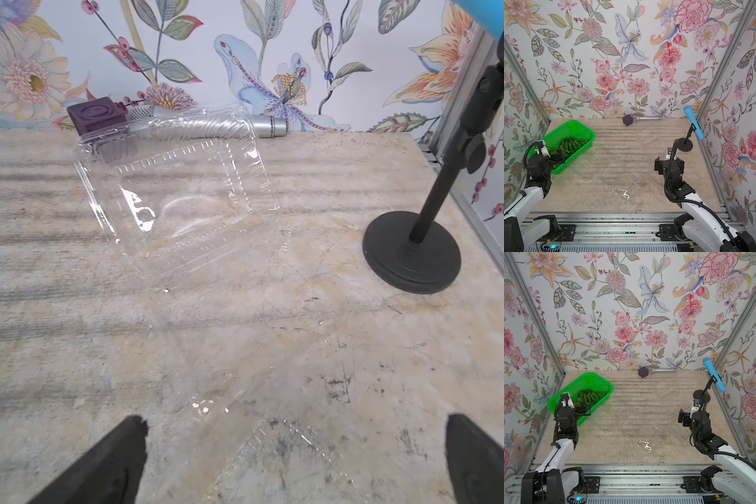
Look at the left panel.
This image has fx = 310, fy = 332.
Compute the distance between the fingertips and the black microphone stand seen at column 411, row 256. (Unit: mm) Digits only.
300
